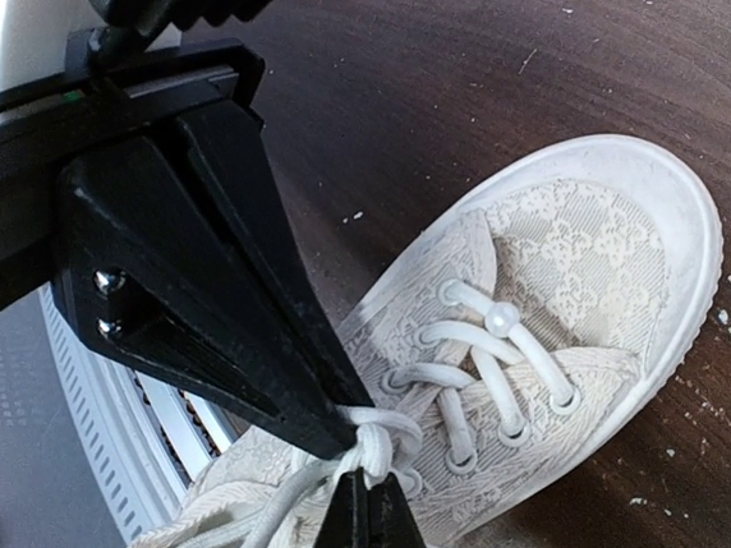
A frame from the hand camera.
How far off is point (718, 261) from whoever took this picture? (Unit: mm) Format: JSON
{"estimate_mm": 100}

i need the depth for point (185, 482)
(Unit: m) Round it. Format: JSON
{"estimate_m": 0.21}

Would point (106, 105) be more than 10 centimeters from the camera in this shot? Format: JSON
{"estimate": false}

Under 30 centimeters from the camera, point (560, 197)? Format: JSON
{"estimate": true}

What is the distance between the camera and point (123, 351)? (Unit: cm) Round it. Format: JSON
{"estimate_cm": 10}

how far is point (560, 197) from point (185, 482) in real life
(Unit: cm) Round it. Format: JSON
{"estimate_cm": 23}

